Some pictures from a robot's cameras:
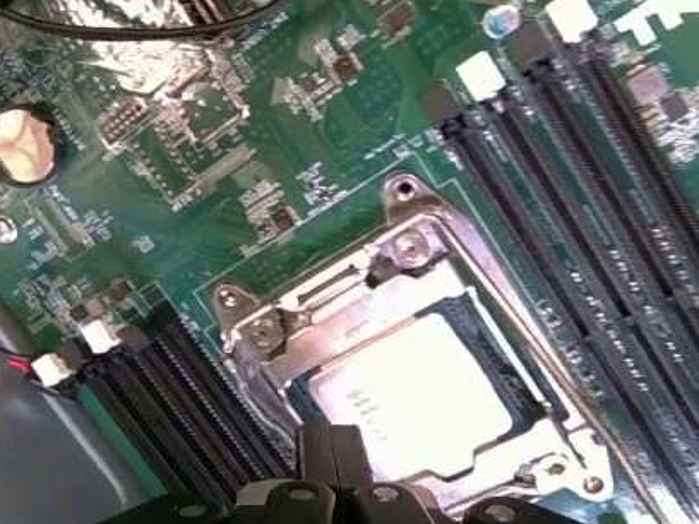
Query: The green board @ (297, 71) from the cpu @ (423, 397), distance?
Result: They're about 0.089 m apart.
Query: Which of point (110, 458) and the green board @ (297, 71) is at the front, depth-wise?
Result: the green board @ (297, 71)
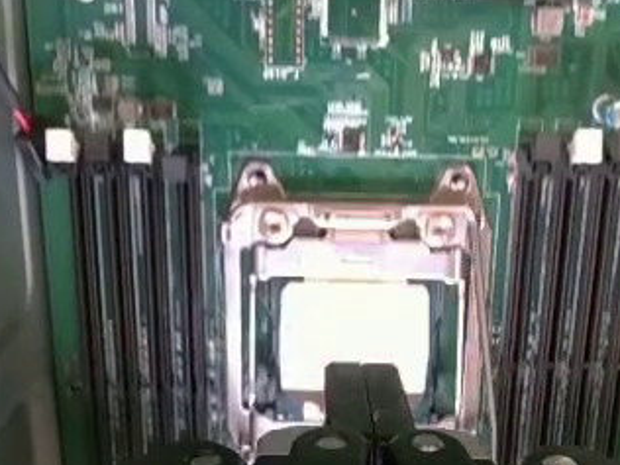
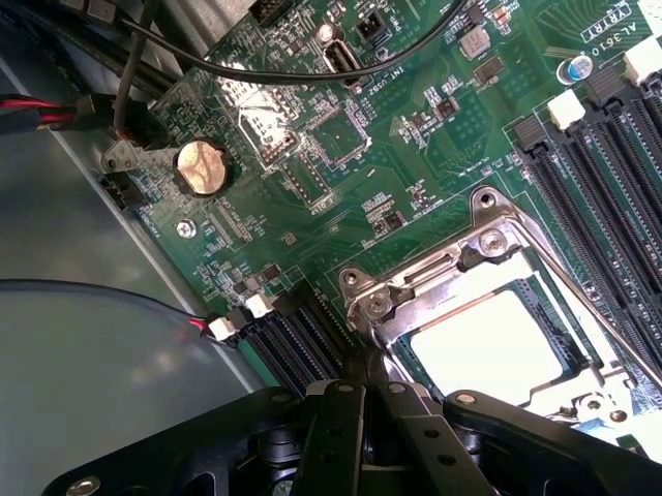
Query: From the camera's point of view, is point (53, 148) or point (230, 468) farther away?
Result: Point (53, 148) is further.
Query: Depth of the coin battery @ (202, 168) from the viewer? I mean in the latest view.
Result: It's about 0.152 m away.
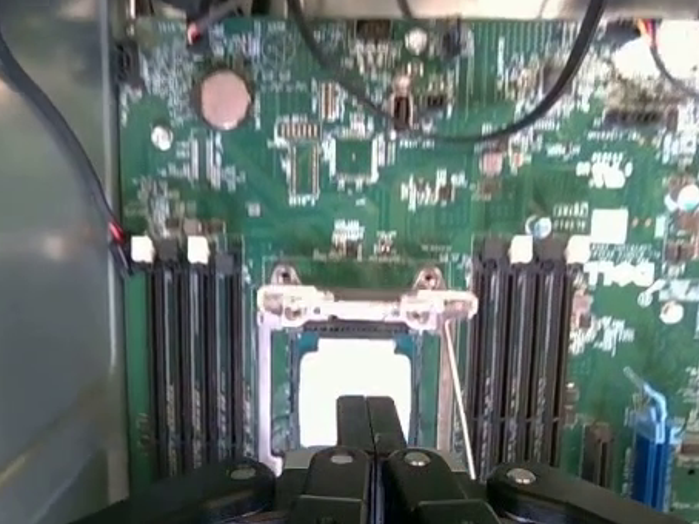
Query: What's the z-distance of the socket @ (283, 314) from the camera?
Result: About 0.231 m.
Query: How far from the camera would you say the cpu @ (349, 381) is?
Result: Estimated at 0.234 m.
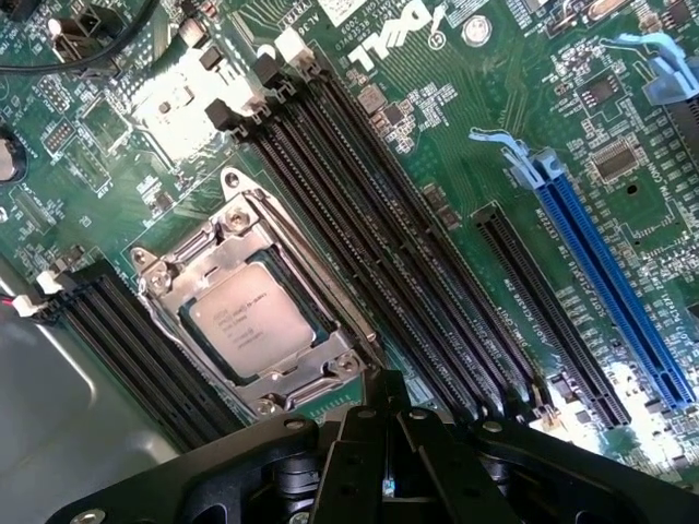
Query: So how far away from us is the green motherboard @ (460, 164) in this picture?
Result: It's about 0.139 m away.
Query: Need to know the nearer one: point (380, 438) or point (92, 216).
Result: Point (380, 438).
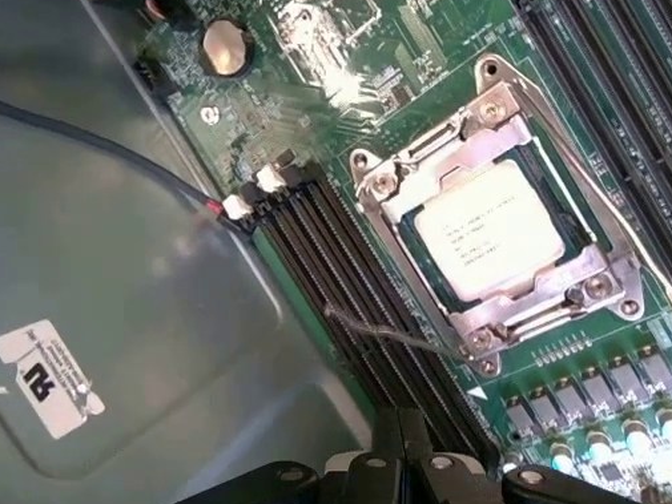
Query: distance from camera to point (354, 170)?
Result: The depth is 0.206 m.
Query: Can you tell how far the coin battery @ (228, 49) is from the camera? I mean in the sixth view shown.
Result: 0.211 m or so.
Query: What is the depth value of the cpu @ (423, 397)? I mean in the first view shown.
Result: 0.178 m or so.
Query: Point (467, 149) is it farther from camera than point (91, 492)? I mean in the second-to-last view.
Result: no
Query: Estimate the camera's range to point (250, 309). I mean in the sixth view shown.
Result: The depth is 0.217 m.
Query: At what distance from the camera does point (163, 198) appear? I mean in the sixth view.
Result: The camera is 0.209 m from point (163, 198).
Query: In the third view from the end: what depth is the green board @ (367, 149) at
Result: It's roughly 0.228 m from the lens.
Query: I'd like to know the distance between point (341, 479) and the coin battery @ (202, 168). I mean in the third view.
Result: I'd say 0.120 m.
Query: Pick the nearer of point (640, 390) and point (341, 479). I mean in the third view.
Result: Point (341, 479), it seems.
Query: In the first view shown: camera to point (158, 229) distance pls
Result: That's 0.182 m.
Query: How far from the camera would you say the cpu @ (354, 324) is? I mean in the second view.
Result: Estimated at 0.224 m.
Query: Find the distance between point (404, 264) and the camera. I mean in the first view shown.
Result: It's about 0.169 m away.
